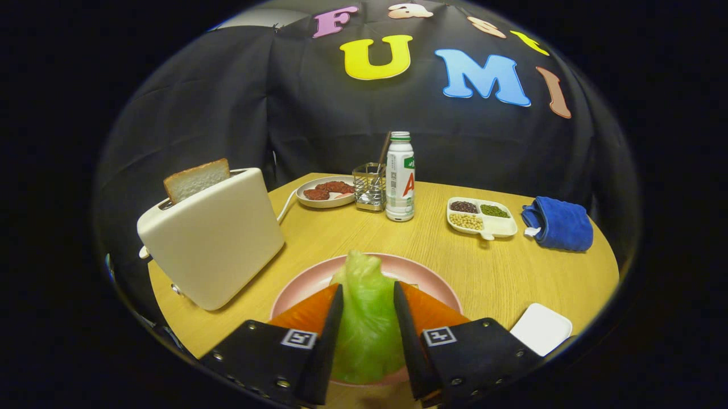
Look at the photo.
The white bottle less wide than 1 in?
No
Is it the white bottle or the cream toaster that's farther from the camera?
The white bottle
depth from camera for the white tray located at (499, 226)
I need it in inches. Round it.
12 in
